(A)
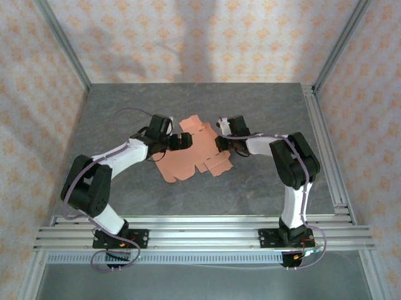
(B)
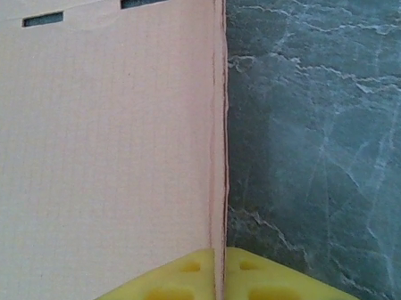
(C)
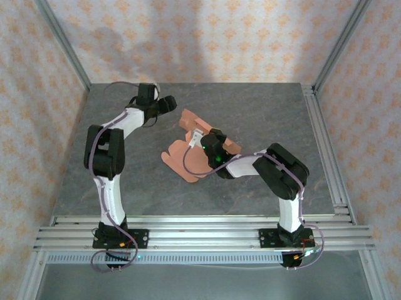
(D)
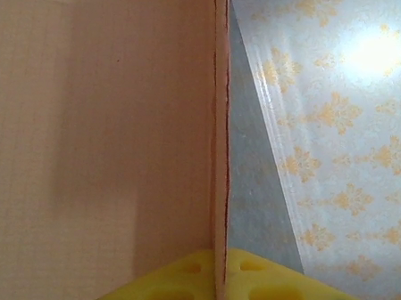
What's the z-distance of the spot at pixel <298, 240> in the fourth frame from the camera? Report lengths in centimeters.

About 57.6cm

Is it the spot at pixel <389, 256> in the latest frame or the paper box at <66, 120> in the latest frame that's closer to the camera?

The paper box at <66, 120> in the latest frame

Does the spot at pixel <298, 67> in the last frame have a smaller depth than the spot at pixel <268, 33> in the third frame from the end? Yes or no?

No

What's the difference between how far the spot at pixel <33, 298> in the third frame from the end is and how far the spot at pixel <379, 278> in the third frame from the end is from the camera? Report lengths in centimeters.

About 2.8cm

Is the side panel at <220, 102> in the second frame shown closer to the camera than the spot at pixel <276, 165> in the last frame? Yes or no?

Yes

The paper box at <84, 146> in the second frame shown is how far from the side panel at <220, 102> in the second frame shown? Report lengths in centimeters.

About 5.0cm

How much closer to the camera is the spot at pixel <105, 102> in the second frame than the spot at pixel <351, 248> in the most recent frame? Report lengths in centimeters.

42.4cm

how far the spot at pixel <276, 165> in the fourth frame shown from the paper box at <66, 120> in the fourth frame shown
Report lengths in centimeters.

About 41.6cm

